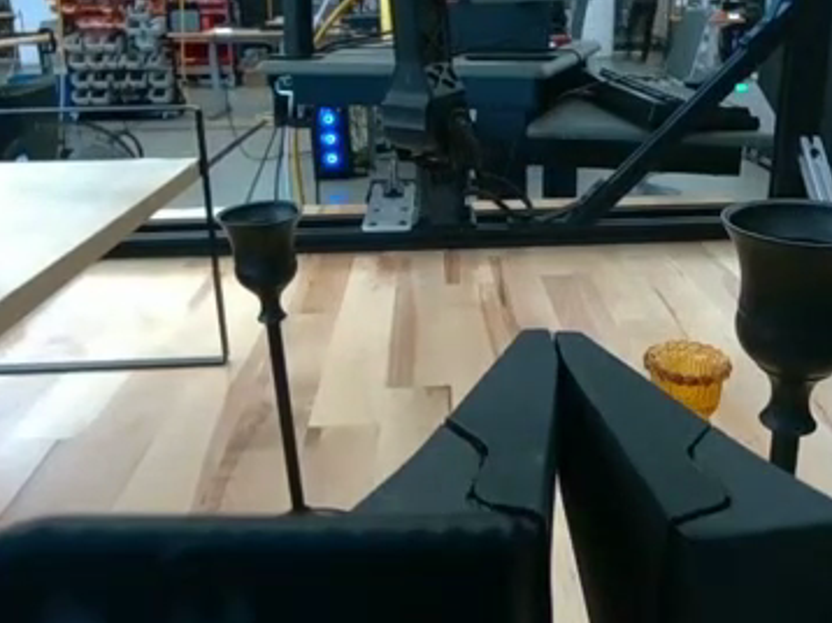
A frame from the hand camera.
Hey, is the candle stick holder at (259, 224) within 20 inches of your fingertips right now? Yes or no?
yes
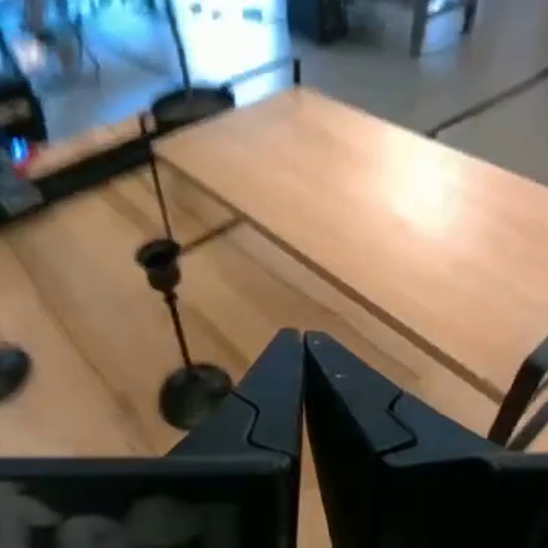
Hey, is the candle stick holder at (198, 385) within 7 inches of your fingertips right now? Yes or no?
no
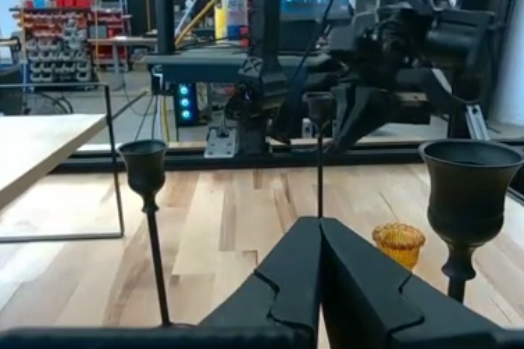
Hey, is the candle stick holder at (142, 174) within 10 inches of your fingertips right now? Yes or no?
yes
